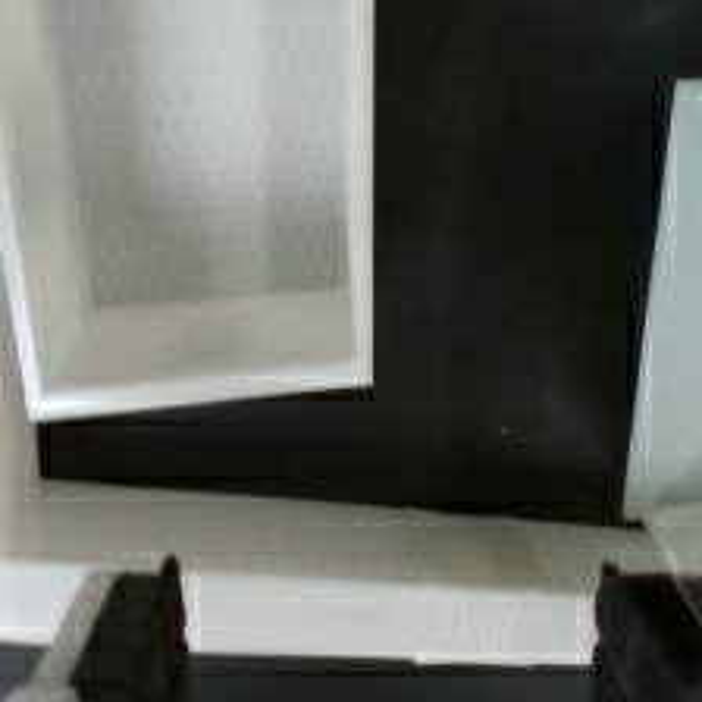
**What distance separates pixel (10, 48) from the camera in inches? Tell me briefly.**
Roughly 5.8 in from the viewpoint.

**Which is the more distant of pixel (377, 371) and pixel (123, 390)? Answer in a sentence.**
That would be pixel (377, 371).

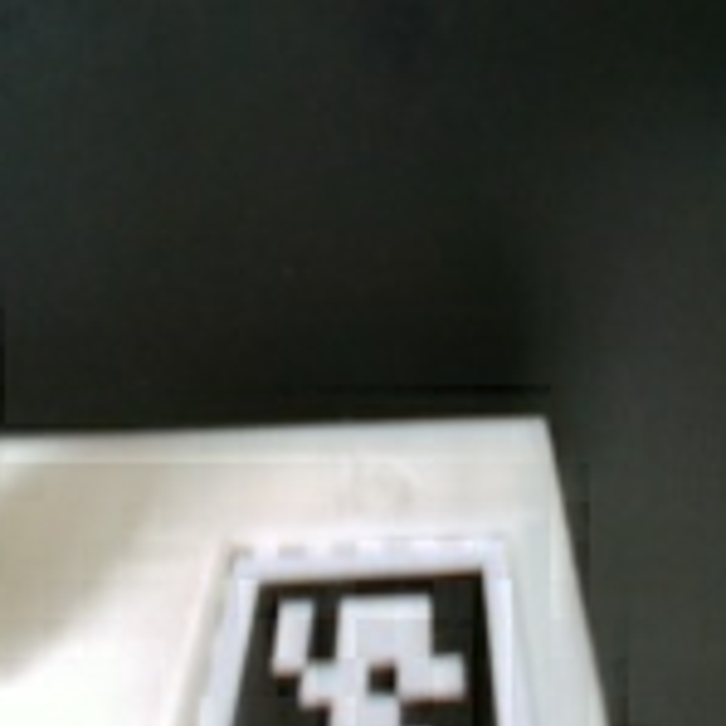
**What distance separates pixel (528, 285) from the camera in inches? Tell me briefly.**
Roughly 3.7 in from the viewpoint.

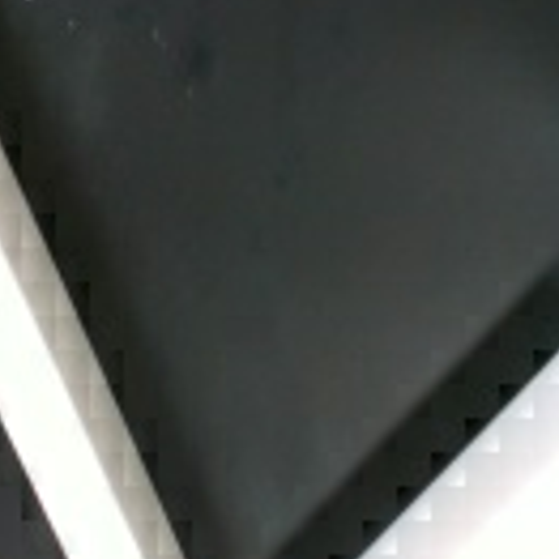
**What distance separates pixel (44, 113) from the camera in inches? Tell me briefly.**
Roughly 8.8 in from the viewpoint.

